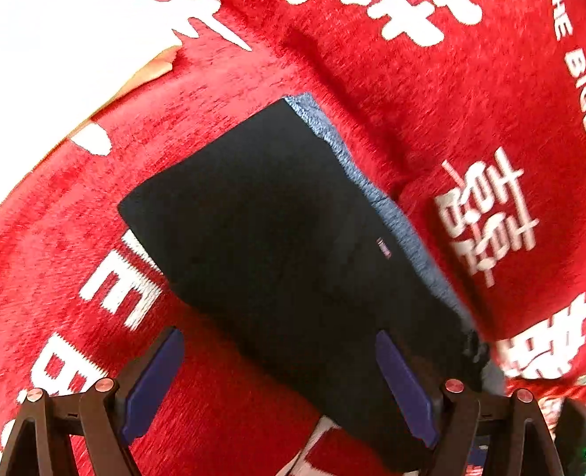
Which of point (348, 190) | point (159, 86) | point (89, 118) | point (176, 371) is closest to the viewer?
point (176, 371)

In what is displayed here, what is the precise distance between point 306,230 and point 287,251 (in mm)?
20

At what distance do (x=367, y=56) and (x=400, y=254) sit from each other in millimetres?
194

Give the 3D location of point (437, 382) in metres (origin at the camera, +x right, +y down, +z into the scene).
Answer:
(0.048, 0.046, 0.071)

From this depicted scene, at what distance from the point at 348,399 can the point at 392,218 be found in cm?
16.1

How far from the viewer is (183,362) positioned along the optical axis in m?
0.127

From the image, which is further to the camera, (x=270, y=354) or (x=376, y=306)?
(x=376, y=306)

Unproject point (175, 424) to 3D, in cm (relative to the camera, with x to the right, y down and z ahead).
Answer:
(-6.4, 10.2, 11.4)

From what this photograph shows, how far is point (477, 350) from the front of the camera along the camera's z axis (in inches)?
10.86

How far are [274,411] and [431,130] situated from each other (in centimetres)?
28.9

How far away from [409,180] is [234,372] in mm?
279

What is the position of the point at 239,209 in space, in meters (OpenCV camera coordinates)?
(-0.032, -0.017, 0.162)

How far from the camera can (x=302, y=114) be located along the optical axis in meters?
0.202

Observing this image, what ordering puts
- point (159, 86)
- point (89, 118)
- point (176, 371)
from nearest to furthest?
point (176, 371) < point (89, 118) < point (159, 86)

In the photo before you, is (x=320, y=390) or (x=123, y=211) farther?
(x=320, y=390)

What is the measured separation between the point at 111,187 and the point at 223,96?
0.118m

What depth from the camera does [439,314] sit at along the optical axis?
26.7 cm

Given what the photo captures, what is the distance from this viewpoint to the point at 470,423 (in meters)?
0.049

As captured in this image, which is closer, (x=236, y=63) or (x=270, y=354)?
(x=270, y=354)

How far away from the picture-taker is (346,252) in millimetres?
199

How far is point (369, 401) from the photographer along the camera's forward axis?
19.0 centimetres

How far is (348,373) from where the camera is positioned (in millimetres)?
184

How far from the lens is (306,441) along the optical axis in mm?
164
